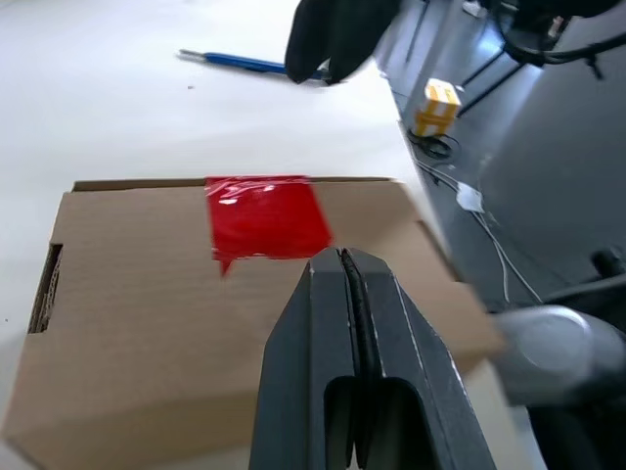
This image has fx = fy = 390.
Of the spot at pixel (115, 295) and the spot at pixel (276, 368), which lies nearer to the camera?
the spot at pixel (276, 368)
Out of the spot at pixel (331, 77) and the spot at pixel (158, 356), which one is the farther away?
the spot at pixel (331, 77)
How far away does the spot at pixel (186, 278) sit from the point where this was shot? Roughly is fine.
12cm
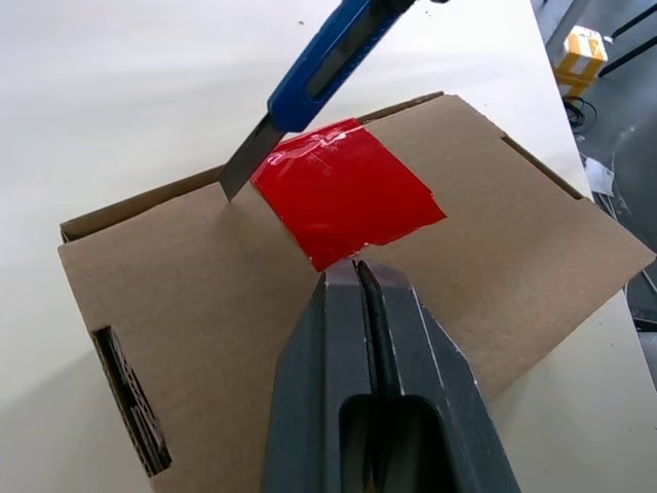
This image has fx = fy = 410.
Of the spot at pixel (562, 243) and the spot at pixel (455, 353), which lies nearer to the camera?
the spot at pixel (455, 353)
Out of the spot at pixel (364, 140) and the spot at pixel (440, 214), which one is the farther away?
the spot at pixel (364, 140)
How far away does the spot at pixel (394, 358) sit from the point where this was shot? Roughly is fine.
6cm
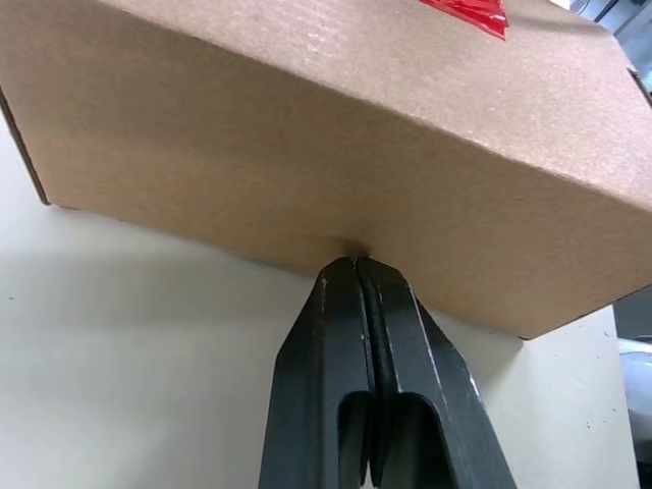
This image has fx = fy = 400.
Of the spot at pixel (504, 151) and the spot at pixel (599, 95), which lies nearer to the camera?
the spot at pixel (504, 151)
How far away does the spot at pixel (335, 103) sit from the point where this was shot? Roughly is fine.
6cm
